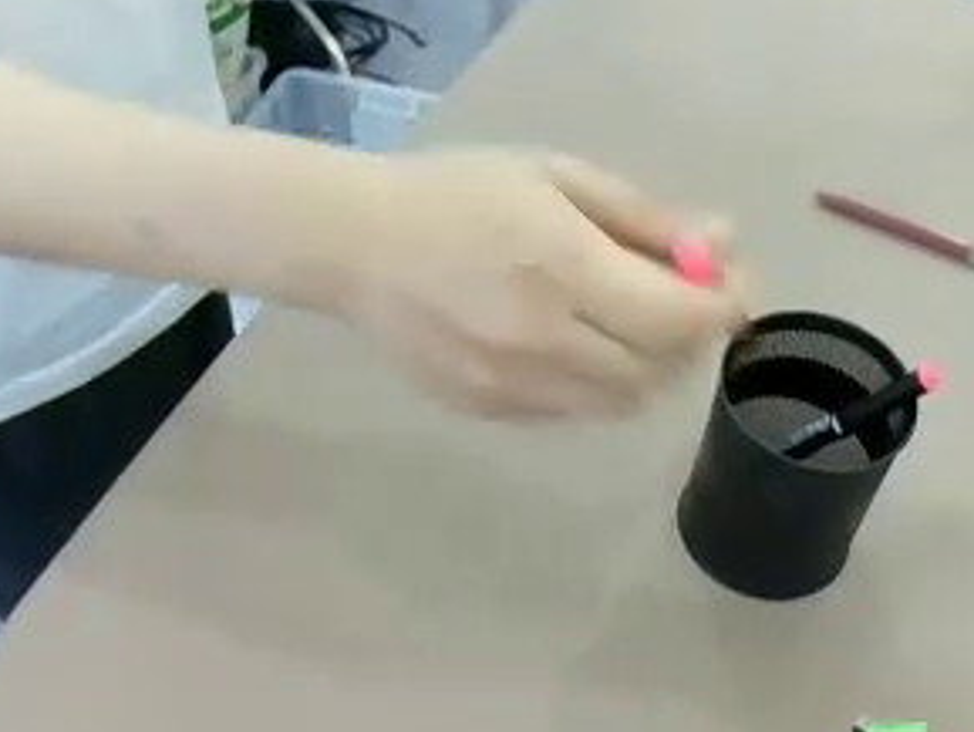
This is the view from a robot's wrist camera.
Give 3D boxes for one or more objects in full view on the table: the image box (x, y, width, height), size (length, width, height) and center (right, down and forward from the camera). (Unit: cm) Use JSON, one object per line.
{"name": "black mesh pen holder", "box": [677, 314, 240, 286], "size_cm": [9.2, 8.3, 9.7], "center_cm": [13.1, 4.2, 51.7]}

